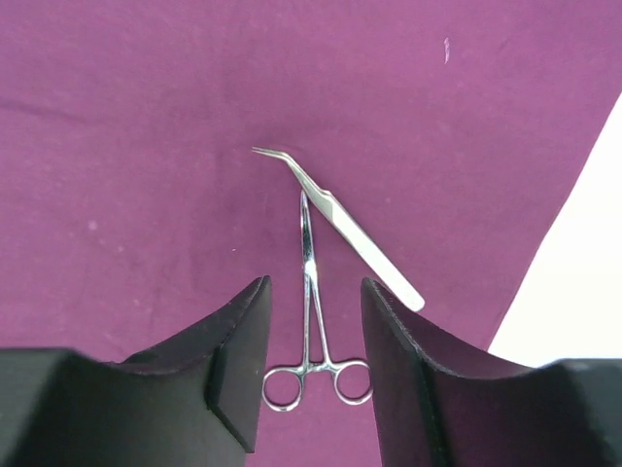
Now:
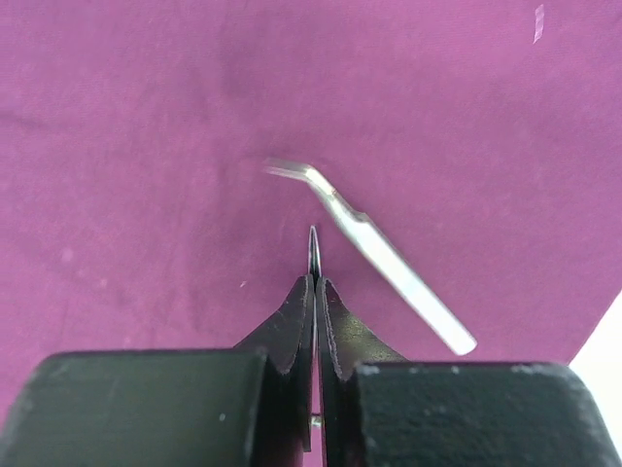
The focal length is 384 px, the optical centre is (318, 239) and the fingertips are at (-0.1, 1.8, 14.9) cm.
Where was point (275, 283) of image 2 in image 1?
[260, 248]
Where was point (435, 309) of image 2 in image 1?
[389, 271]
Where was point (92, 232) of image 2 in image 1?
[115, 206]
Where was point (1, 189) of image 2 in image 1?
[45, 170]
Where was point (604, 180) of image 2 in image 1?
[508, 164]
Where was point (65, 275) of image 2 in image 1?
[90, 243]
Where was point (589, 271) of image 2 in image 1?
[507, 238]
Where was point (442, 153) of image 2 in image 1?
[386, 143]
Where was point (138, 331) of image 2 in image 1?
[146, 292]
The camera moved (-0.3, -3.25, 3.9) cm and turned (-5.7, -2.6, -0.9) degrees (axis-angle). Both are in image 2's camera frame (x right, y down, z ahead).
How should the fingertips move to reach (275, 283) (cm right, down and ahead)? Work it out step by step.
Same point in image 1: (260, 248)
Lens distortion: small
Without the rotation = (260, 248) rotated by (5.7, 2.6, 0.9) degrees = (278, 209)
Shift in y = 209 − 283 = -74 px
Pixels from centre = 209 − 239 = -30 px
Depth = (focal length × move down − pixels from centre × move ahead) / shift = (384 × (-3.25) − (-30) × 3.9) / (-74) = (-1248 − (-117)) / (-74) = -1131 / (-74) = 15.3 cm
Right of the camera = (x − centre x) × depth / focal length = (275 − 318) × 15.3 / 384 = -1.7 cm
Down from the camera = (y − centre y) × depth / focal length = (283 − 239) × 15.3 / 384 = 1.8 cm
Offset = (right, down, depth) − fingertips = (-1.7, 1.8, 15.3) − (-0.1, 1.8, 14.9) = (-1.6, 0.0, 0.4) cm
Would closing now pinch that exact spot? yes
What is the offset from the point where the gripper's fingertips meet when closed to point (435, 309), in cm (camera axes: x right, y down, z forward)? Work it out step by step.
Same point in image 1: (389, 271)
Lens distortion: small
Without the rotation = (389, 271) rotated by (5.7, 2.6, 0.9) degrees = (407, 234)
Shift in y = 234 − 309 = -75 px
Pixels from centre = 234 − 239 = -5 px
Depth = (focal length × move down − pixels from centre × move ahead) / shift = (384 × (-3.25) − (-5) × 3.9) / (-75) = (-1248 − (-19.5)) / (-75) = -1228.5 / (-75) = 16.4 cm
Right of the camera = (x − centre x) × depth / focal length = (435 − 318) × 16.4 / 384 = 5.0 cm
Down from the camera = (y − centre y) × depth / focal length = (309 − 239) × 16.4 / 384 = 3.0 cm
Offset = (right, down, depth) − fingertips = (5.0, 3.0, 16.4) − (-0.1, 1.8, 14.9) = (5.1, 1.2, 1.5) cm
Would closing now pinch that exact spot? no
